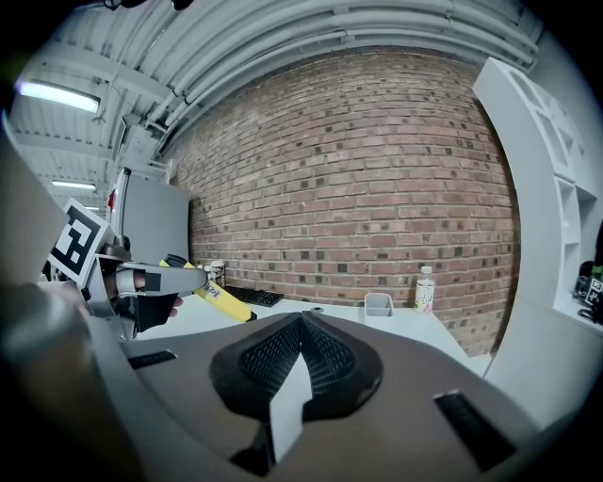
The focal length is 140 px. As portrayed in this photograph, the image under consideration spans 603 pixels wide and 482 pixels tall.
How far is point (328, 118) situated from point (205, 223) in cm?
105.6

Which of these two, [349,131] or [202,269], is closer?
[202,269]

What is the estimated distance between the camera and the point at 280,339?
0.250ft

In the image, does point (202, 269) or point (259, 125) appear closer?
point (202, 269)

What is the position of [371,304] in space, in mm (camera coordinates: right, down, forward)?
(255, 230, 472)

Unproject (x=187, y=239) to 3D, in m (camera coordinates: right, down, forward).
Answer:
(-0.903, -0.021, 0.939)

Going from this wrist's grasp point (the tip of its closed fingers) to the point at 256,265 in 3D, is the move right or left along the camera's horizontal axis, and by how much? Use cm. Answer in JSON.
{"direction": "left", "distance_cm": 24.9}

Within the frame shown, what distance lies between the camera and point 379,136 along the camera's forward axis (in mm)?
525

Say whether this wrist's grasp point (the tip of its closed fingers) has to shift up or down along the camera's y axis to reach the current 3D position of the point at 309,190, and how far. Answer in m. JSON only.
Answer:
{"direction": "up", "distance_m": 0.299}

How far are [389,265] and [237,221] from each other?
0.837 meters

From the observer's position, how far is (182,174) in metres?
1.123

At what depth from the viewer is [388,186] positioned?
52.8 cm

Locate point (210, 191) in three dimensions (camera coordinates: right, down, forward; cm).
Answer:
(-68.6, -37.9, 92.5)

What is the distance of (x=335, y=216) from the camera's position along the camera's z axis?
2.016ft

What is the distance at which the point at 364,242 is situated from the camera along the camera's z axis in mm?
574

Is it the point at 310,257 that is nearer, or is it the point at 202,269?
the point at 202,269

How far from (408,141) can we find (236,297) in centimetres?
112.7

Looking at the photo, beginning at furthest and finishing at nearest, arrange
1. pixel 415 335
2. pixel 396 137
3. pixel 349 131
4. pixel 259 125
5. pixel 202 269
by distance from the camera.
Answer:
pixel 259 125 > pixel 349 131 > pixel 396 137 > pixel 415 335 > pixel 202 269

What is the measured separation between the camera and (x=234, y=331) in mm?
68

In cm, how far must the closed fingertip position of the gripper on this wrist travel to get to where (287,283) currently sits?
62.5

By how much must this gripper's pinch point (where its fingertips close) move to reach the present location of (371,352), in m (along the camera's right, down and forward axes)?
(0.038, -0.004, -0.056)

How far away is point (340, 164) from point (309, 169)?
151 millimetres

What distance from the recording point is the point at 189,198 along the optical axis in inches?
41.02

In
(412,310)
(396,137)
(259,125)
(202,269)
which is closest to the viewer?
(202,269)

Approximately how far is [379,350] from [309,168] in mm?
726

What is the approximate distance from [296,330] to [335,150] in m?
0.733

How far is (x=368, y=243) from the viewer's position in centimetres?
56.7
